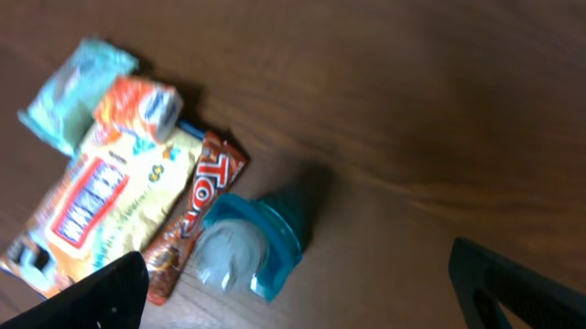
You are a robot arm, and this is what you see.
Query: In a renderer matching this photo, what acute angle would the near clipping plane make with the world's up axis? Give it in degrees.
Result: 79
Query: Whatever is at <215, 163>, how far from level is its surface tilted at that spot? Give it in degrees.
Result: 24
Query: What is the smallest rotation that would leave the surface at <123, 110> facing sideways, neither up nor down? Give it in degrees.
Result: 83
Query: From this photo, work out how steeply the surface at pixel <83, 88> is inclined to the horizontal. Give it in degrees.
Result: 3
